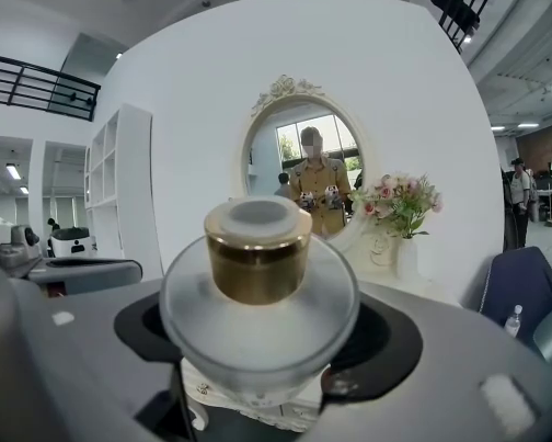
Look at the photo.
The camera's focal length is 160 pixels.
Estimate how far from the lens the surface at (x=237, y=145) is. Roughly 62.2 centimeters.
distance camera the surface at (x=130, y=89) Roughly 98.1 centimeters.
Does the surface at (x=367, y=176) fall at a range of less than 100 centimeters from the camera? (Y/N) Y.
Need depth of the surface at (x=337, y=52) from the camera. Roughly 42.9 centimeters.
distance camera the surface at (x=222, y=99) Roughly 62.5 centimeters.
How far back from the lens is the surface at (x=336, y=86)? Roughly 46.0 centimeters.
How far from the camera would you say the surface at (x=173, y=99) is? Roughly 75.6 centimeters.
What's the distance between the surface at (x=337, y=52) and the surface at (x=237, y=145)? Roughly 56.8 centimeters.
